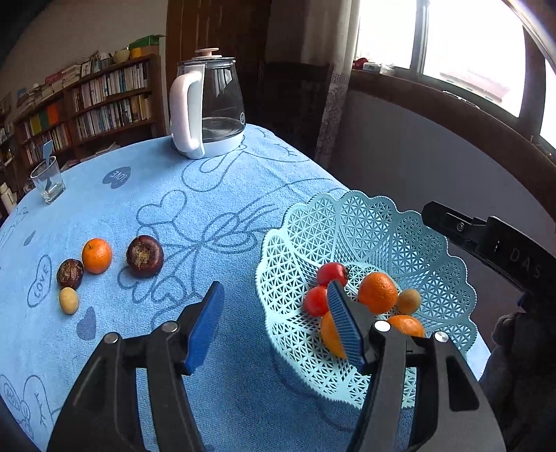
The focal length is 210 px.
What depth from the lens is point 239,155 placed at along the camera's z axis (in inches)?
14.80

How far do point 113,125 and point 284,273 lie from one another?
1848 mm

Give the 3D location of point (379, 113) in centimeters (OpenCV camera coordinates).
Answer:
(43.7, -48.1, 72.1)

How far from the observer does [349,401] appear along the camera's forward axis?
0.091 m

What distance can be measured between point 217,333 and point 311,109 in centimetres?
109.0

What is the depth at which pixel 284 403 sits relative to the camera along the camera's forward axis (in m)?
0.121

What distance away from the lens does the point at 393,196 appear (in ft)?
2.513

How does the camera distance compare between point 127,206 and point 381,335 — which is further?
point 127,206

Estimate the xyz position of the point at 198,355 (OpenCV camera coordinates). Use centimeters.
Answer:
(-3.0, 4.9, 6.8)

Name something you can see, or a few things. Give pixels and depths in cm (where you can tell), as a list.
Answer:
- small yellow fruit (68,300)
- white handle (181,110): 25.3 cm
- light-blue lattice basket (382,223): 22.8 cm
- drinking glass (49,179)

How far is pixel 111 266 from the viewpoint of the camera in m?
0.188

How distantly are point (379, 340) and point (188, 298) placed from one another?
16.6cm

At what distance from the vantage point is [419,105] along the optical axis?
524 mm

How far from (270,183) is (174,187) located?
144 mm

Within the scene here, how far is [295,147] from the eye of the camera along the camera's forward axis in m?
1.134

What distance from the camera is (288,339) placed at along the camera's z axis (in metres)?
0.136

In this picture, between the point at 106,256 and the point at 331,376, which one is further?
the point at 106,256

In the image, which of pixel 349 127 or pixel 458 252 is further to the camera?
pixel 349 127
